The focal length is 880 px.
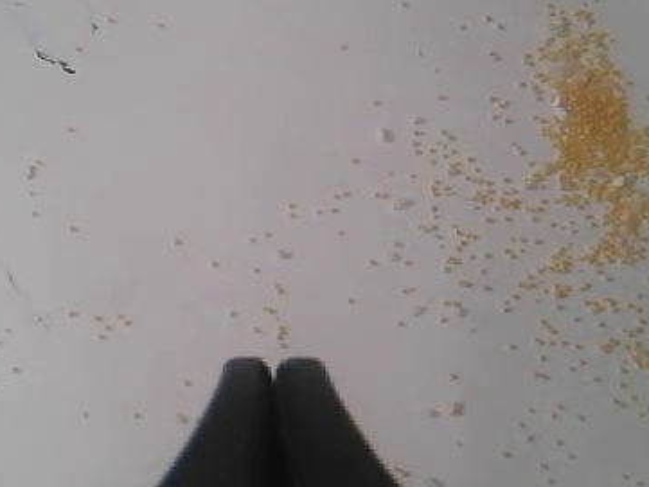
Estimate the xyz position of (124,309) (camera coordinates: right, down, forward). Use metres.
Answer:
(-0.060, 0.020, 0.266)

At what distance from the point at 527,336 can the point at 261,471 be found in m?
0.194

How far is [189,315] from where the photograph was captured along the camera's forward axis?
26.7 centimetres

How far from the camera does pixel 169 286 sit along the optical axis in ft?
0.876

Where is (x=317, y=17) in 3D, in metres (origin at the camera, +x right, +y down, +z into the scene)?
(-0.002, -0.071, 0.275)

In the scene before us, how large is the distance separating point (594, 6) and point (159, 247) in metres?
0.154

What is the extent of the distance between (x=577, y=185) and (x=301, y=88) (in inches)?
3.51

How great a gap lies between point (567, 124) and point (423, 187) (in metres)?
0.048

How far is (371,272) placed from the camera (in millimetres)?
270

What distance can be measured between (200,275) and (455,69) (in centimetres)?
10.2

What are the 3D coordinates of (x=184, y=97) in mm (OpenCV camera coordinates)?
(-44, -45, 271)

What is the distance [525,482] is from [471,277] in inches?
2.39

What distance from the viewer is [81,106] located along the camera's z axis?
0.883 ft

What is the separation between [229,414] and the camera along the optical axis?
9.9 cm

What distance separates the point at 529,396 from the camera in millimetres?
270

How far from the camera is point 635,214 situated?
275 mm

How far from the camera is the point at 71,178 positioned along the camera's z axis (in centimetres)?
26.7

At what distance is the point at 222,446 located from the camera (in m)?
0.092
